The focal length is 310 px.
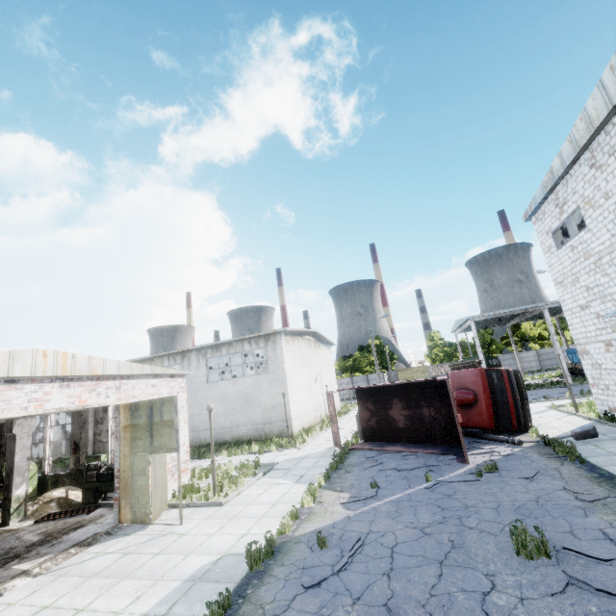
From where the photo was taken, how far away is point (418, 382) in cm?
1521

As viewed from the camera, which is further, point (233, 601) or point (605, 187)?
point (605, 187)

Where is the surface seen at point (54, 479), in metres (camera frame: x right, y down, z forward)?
(-12.96, 8.78, 15.73)

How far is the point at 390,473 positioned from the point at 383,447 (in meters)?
3.80

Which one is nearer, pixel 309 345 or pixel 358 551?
pixel 358 551

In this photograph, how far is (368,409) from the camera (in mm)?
17312

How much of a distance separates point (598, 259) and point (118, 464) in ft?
66.7

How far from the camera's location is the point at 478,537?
6.53 meters

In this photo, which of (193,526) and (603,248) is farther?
(603,248)

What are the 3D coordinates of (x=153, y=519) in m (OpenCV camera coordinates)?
(-4.98, 6.82, 9.94)

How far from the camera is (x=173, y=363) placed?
26.8m

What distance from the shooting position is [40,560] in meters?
8.42

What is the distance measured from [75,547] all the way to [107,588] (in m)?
3.24

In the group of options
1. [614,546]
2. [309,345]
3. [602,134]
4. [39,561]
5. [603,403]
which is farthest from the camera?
[309,345]

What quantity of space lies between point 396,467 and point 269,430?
12.9m

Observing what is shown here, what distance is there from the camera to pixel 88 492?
1325cm

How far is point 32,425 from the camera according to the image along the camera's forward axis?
43.1ft

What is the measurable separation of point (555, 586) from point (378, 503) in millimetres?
4767

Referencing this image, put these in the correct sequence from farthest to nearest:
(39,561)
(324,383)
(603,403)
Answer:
(324,383), (603,403), (39,561)

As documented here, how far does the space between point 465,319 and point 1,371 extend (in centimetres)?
3661

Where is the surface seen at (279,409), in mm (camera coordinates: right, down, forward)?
(-2128, 7609, 23078)

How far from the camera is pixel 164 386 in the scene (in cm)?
1336

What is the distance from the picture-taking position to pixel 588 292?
14000 millimetres
